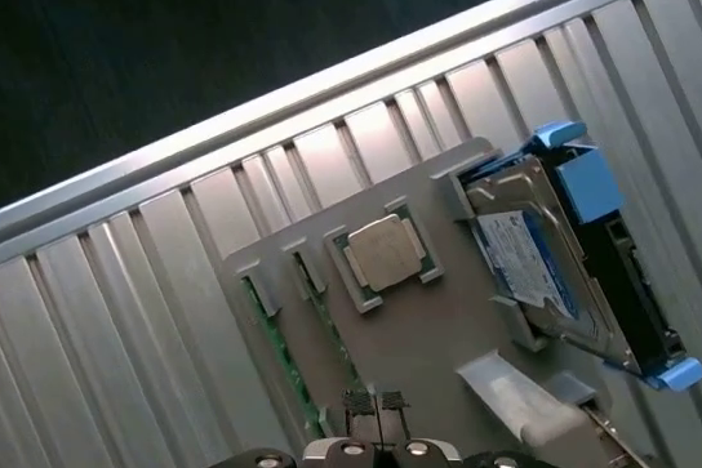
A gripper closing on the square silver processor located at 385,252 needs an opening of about 50 millimeters.
